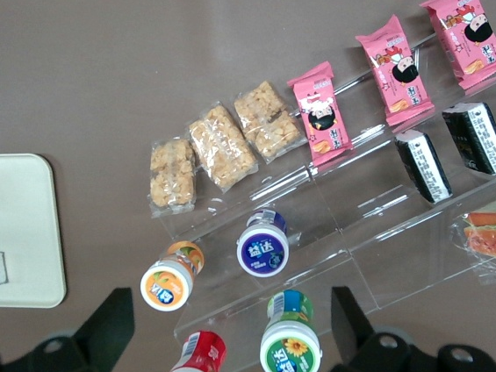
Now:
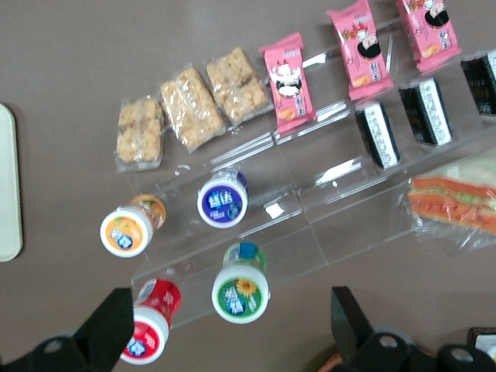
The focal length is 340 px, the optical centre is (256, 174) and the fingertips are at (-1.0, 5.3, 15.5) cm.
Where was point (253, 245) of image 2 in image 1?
[297, 292]
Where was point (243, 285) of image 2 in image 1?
[293, 345]
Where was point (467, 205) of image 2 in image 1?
out of view
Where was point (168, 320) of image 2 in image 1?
out of view
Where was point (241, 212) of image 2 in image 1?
[284, 261]
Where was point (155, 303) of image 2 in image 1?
[201, 361]
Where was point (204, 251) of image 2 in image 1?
[247, 299]
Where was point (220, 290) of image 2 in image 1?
[269, 351]
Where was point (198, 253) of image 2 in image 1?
[241, 301]
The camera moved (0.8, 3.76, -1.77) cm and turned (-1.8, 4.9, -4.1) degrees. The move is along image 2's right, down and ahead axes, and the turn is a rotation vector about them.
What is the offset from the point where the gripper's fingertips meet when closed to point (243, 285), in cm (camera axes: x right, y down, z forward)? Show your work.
Same point in image 1: (293, 345)
Lens distortion: small
Without the rotation = (293, 345) rotated by (1.8, -4.9, 4.1) degrees = (252, 332)
Shift in y = 332 - 285 = 47 px
Pixels from centre = 332 - 174 = 158 px
Depth = (focal length * move down - pixels from centre * move ahead) / shift = (340 * 3.76 - 158 * (-1.77)) / 47 = (1278.4 - (-279.66)) / 47 = 1558.06 / 47 = 33.2 cm
Right of the camera ≈ -1.3 cm
Down from the camera ≈ 11.0 cm
Offset = (right, down, depth) - fingertips = (-1.3, 11.0, 33.2) - (-1.0, 5.3, 15.5) = (-0.3, 5.7, 17.7) cm
Between the fingers? no
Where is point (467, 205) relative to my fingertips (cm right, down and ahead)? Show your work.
Same point in image 1: out of view, so can't triangulate
Estimated depth ≈ 31.9 cm
Right of the camera ≈ 20.0 cm
Down from the camera ≈ 3.0 cm
Offset = (right, down, depth) - fingertips = (20.0, 3.0, 31.9) - (-1.0, 5.3, 15.5) = (21.0, -2.3, 16.4) cm
Between the fingers? no
